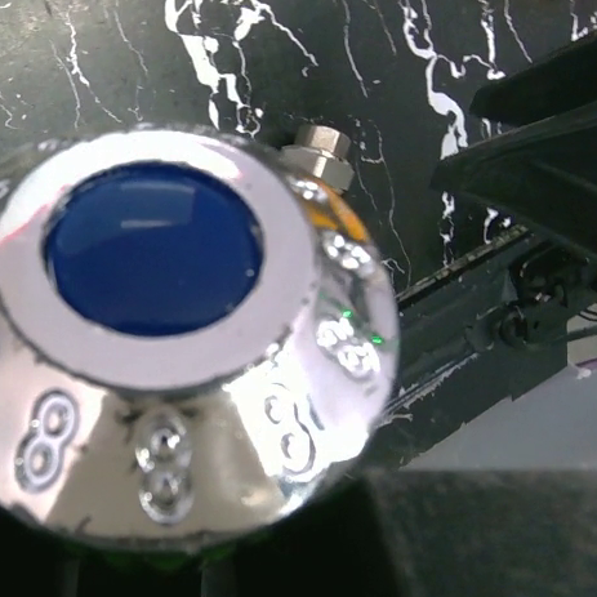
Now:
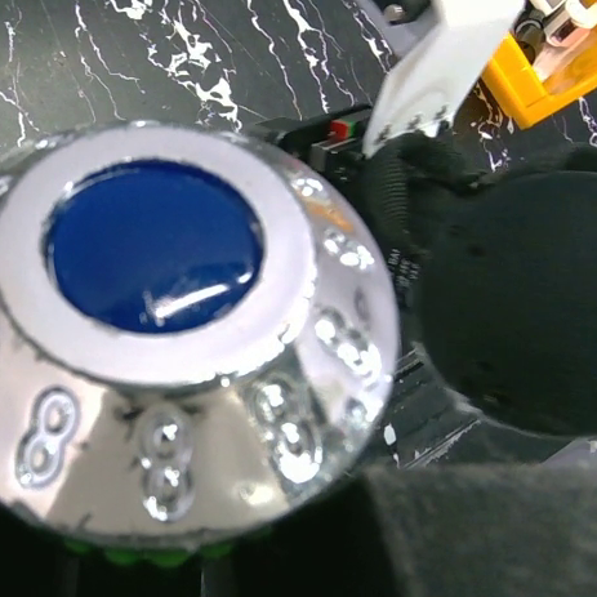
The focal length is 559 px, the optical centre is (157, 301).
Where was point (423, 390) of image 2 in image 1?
[424, 322]
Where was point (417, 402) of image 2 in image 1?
[414, 336]
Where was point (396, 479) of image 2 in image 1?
on the gripper
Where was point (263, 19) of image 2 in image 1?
out of view
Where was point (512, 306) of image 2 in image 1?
out of view
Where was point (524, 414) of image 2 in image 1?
moved
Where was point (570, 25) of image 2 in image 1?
out of view
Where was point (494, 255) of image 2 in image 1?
out of view
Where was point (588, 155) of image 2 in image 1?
moved
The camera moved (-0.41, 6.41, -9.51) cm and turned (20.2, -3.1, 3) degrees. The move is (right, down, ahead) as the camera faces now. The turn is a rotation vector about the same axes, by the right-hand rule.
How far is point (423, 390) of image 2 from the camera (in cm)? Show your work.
Same point in image 1: (424, 322)
Lens distortion: small
Without the rotation = (424, 322) rotated by (-20.2, 3.1, -3) degrees = (491, 518)
Disparity in y = 518 − 390 = 128 px
Pixels from centre = 518 − 301 = 217 px
Depth = (focal length × move down − pixels from centre × move ahead) / disparity = (559 × 6.41 − 217 × (-9.51)) / 128 = (3583.19 − (-2063.67)) / 128 = 5646.86 / 128 = 44.1 cm
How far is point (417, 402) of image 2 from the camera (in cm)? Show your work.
Same point in image 1: (414, 336)
Lens distortion: small
Without the rotation = (414, 336) rotated by (-20.2, 3.1, -3) degrees = (484, 535)
Disparity in y = 535 − 402 = 133 px
Pixels from centre = 535 − 301 = 234 px
Depth = (focal length × move down − pixels from centre × move ahead) / disparity = (559 × 6.41 − 234 × (-9.51)) / 133 = (3583.19 − (-2225.34)) / 133 = 5808.53 / 133 = 43.7 cm
